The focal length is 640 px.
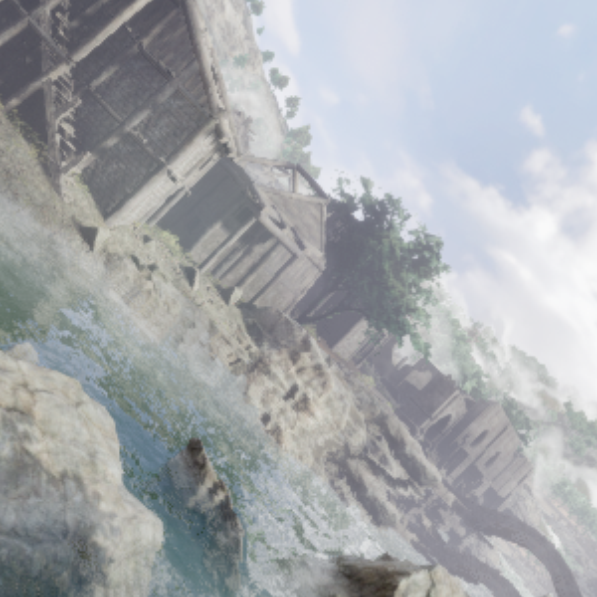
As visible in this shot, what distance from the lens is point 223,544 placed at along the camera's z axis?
1451cm

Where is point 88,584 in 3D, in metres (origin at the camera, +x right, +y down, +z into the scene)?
(-3.16, 4.37, 10.43)

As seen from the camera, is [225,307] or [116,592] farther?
[225,307]

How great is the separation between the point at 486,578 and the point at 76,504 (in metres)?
43.5

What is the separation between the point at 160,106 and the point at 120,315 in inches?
396

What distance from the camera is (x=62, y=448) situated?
11.2 metres

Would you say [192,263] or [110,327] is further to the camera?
[192,263]

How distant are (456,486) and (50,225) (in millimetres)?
62534

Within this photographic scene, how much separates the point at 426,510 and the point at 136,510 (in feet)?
128

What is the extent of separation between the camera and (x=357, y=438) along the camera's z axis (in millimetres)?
40919

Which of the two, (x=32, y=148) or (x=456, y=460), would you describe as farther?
(x=456, y=460)

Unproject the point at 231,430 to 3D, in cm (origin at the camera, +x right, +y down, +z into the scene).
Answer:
(-245, 506, 2535)

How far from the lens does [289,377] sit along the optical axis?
3455 centimetres

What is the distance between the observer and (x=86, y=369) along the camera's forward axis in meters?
18.7

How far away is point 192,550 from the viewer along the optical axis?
48.7ft

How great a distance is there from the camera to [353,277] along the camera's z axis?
48004 millimetres

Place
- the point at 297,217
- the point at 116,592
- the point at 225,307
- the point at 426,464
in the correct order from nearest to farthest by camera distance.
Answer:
1. the point at 116,592
2. the point at 225,307
3. the point at 297,217
4. the point at 426,464

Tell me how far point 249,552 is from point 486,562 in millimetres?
42483

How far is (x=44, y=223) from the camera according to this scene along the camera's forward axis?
2349 centimetres

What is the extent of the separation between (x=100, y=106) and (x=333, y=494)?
67.7 ft

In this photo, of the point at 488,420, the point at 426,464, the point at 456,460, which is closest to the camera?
the point at 426,464

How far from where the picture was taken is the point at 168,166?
27.5m

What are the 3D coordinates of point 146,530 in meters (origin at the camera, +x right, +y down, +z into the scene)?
(-2.62, 4.06, 11.80)
